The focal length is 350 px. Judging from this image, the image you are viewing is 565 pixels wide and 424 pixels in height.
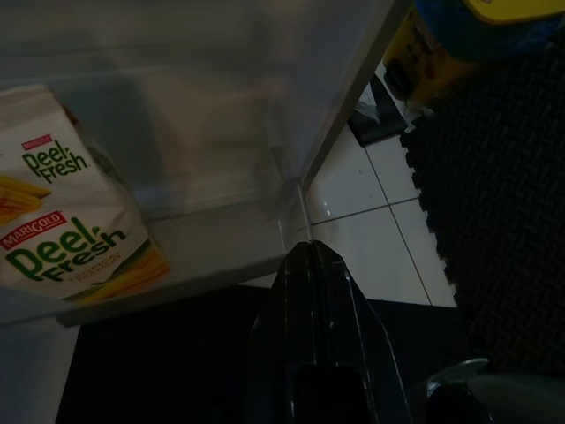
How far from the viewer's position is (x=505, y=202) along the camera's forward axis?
2.194 ft

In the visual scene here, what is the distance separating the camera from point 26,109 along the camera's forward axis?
0.482 ft

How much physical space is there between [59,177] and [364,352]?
0.487ft

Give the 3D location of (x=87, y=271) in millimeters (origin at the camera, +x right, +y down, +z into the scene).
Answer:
(-112, 35, 204)

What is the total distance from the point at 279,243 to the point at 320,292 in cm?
30.6

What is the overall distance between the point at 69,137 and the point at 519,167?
0.736 metres

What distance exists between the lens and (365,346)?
0.070 metres

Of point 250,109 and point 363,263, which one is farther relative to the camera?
point 363,263

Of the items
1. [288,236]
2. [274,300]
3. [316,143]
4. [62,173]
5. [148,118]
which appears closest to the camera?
[274,300]

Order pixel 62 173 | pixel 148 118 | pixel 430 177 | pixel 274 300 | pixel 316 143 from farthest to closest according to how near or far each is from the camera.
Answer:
pixel 430 177 > pixel 316 143 > pixel 148 118 > pixel 62 173 > pixel 274 300

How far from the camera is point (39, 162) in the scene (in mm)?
147

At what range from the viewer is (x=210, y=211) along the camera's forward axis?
1.261 feet

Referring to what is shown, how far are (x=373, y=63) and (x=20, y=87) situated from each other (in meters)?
0.197

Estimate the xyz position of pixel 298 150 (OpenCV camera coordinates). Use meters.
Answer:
(0.016, -0.054, 0.311)

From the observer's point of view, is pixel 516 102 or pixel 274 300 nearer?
pixel 274 300

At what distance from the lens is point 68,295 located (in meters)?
0.220

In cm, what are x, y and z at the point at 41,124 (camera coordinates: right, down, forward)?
(-10.0, -3.7, 14.6)

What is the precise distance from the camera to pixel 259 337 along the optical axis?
0.078m

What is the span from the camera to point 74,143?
153 millimetres

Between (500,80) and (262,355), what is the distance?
2.642 ft

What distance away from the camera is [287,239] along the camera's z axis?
14.66 inches

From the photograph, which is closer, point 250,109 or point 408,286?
point 250,109

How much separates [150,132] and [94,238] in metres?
0.096
